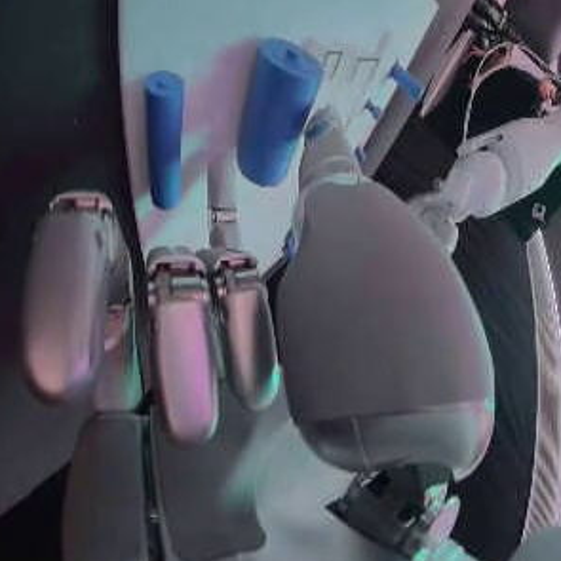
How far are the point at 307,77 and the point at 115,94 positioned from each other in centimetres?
7.8

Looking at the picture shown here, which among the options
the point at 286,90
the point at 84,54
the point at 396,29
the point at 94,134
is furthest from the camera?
the point at 396,29

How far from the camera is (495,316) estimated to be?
130.7cm

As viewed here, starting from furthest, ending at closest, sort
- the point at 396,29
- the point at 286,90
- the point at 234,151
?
the point at 396,29 → the point at 234,151 → the point at 286,90

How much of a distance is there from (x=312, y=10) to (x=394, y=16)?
12.9cm

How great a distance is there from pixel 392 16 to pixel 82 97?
0.242 metres

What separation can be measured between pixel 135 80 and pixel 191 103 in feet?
0.100

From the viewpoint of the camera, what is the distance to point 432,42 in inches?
12.47

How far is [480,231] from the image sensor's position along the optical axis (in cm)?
158.5

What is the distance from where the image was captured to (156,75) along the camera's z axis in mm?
72

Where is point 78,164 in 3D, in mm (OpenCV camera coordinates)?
(-81, -33, 78)

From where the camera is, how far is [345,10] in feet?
0.399

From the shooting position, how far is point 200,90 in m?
0.096

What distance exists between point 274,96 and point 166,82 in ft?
0.156

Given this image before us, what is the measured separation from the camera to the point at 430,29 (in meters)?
0.264

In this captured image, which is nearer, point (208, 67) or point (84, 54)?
point (84, 54)

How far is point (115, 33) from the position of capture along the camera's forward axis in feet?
0.182

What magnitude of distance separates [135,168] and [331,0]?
132mm

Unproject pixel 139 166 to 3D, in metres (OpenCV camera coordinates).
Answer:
(-0.062, -0.038, 0.097)

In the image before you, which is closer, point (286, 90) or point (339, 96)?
point (286, 90)

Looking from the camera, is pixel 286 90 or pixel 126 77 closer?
pixel 126 77

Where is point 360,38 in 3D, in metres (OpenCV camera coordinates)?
(0.064, -0.149, 0.156)

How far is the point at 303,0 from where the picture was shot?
0.097 m
